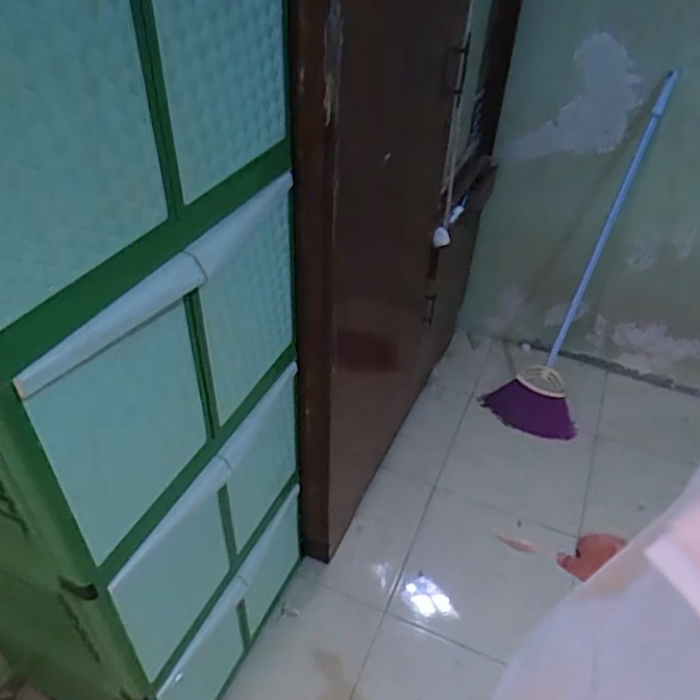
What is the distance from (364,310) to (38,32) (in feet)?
3.621

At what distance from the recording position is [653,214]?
1.786 metres

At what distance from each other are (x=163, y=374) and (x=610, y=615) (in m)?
0.520

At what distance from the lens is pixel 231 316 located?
788 millimetres

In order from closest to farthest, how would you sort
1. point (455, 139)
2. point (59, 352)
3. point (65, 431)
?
1. point (59, 352)
2. point (65, 431)
3. point (455, 139)

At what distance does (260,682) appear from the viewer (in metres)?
1.284

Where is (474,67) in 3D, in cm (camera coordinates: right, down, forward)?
(29.1, -66.1, 140.6)

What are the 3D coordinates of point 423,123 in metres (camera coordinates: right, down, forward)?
(0.136, -0.418, 1.112)

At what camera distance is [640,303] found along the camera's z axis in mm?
1963

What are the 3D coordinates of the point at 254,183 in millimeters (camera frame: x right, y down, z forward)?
(-120, -210, 759)

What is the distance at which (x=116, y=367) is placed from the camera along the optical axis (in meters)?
0.606

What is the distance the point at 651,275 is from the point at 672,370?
0.376 meters

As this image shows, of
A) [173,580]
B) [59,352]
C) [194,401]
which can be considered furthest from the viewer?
[173,580]

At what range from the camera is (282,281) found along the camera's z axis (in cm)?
89.7

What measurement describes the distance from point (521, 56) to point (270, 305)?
113.8 centimetres

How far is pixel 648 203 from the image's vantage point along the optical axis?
1763 millimetres

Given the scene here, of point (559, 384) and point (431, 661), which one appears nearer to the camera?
point (431, 661)

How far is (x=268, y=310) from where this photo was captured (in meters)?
0.876

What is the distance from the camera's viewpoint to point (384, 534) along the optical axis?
5.301 ft

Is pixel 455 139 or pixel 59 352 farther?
pixel 455 139

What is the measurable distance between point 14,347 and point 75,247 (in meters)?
0.097

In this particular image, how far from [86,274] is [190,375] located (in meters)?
0.248

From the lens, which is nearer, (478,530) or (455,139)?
(455,139)
